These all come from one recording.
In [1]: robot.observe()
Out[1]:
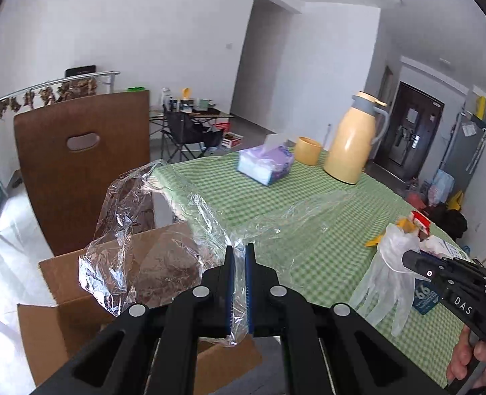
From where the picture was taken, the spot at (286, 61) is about one hundred sixteen inches away.
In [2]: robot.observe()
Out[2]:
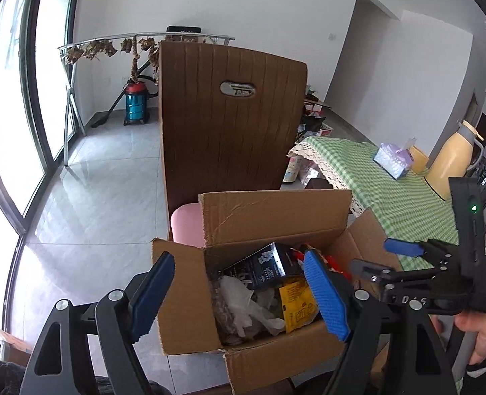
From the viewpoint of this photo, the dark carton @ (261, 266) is thirteen inches away.
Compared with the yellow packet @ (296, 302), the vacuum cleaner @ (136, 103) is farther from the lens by fifty-seven inches.
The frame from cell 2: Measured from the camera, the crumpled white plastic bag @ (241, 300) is twelve inches away.
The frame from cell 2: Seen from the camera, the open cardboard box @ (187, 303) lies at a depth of nine inches.
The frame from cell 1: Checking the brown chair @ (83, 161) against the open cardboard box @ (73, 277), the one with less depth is the open cardboard box.
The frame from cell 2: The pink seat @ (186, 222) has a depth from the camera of twenty-one inches.
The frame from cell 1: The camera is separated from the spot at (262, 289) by three inches.
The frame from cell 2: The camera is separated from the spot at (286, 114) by twenty-one inches.
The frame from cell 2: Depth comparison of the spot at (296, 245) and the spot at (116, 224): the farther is the spot at (116, 224).
